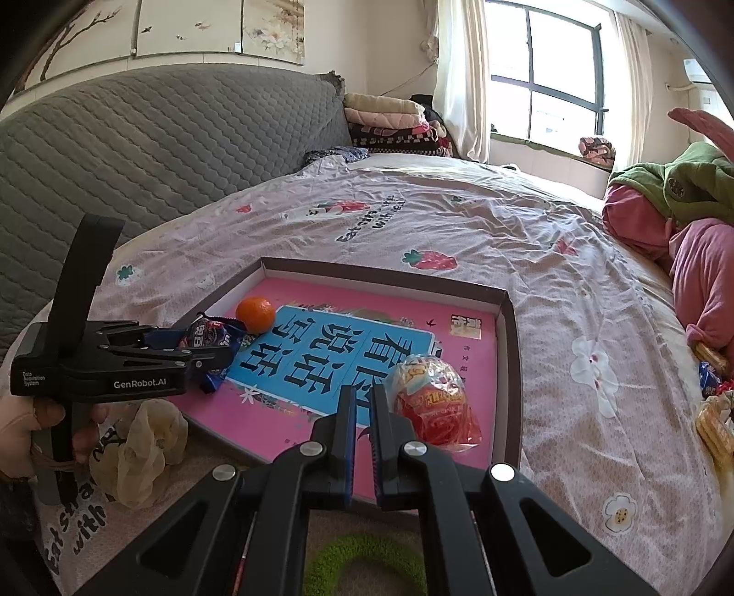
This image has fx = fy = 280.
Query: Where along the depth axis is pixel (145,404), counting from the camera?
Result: 11.4 cm.
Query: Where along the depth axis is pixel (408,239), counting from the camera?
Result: 43.0 cm.
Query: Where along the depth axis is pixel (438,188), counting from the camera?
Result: 69.0 cm.
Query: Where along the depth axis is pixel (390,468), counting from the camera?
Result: 7.4 cm.
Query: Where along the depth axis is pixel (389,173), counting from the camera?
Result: 82.2 cm.
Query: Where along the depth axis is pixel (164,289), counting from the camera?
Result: 33.4 cm.
